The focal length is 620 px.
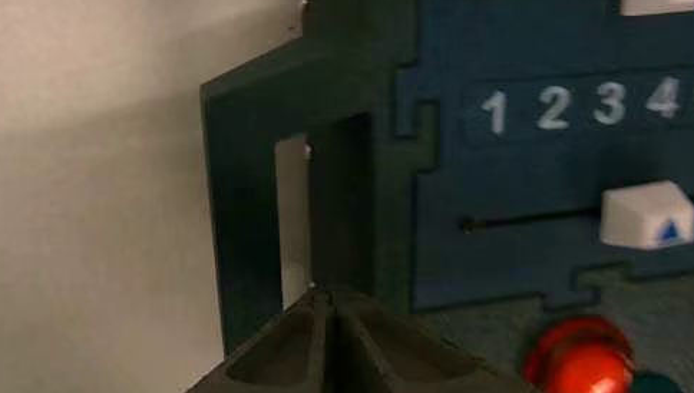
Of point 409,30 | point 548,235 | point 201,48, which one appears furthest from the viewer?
point 201,48

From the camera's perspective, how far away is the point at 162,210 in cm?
22.1

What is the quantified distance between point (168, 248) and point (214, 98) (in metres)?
0.10

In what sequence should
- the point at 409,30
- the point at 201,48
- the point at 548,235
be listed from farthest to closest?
the point at 201,48 > the point at 548,235 > the point at 409,30

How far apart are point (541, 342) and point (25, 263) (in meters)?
0.18

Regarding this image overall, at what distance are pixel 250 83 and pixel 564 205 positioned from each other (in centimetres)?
8.9

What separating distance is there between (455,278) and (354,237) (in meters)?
0.03

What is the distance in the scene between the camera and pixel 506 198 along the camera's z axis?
0.17 meters

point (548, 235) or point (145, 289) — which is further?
point (145, 289)

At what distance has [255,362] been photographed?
95 mm

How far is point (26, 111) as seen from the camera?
20.0cm

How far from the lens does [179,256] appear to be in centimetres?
22.8

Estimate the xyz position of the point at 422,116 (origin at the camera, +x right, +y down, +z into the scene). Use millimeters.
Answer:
(18, -19, 152)

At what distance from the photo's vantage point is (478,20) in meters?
0.15

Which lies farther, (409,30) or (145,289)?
(145,289)

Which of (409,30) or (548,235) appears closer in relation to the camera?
(409,30)

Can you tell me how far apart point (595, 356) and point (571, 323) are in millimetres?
11

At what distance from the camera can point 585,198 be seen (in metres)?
0.17

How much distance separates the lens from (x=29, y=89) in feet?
0.65

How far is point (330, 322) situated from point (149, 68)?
126 mm

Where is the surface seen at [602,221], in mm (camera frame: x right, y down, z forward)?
(67, 7, 171)

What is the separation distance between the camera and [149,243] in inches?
8.82

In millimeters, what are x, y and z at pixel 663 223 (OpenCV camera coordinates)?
(78, 7, 161)
